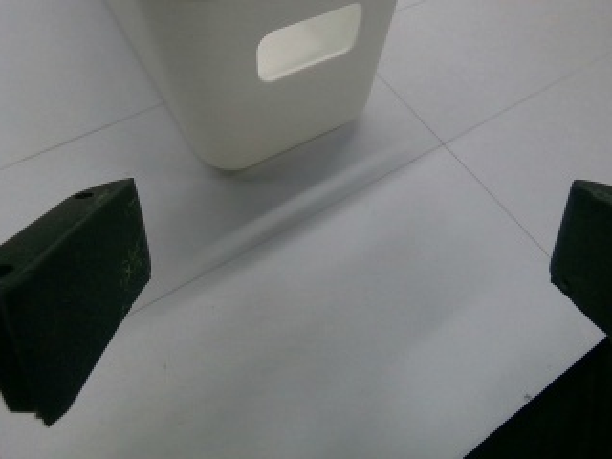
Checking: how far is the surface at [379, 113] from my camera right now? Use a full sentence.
Seen from the camera, the surface at [379, 113] lies at a depth of 21.1 centimeters.
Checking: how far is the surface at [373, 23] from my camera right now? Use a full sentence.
Seen from the camera, the surface at [373, 23] lies at a depth of 14.9 centimeters.
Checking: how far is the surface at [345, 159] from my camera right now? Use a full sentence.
Seen from the camera, the surface at [345, 159] lies at a depth of 19.8 centimeters.
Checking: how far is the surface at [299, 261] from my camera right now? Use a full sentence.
Seen from the camera, the surface at [299, 261] lies at a depth of 17.3 centimeters.
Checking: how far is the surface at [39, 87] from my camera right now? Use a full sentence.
Seen from the camera, the surface at [39, 87] lies at a depth of 21.3 centimeters.
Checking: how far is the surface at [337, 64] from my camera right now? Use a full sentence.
Seen from the camera, the surface at [337, 64] lies at a depth of 15.7 centimeters.
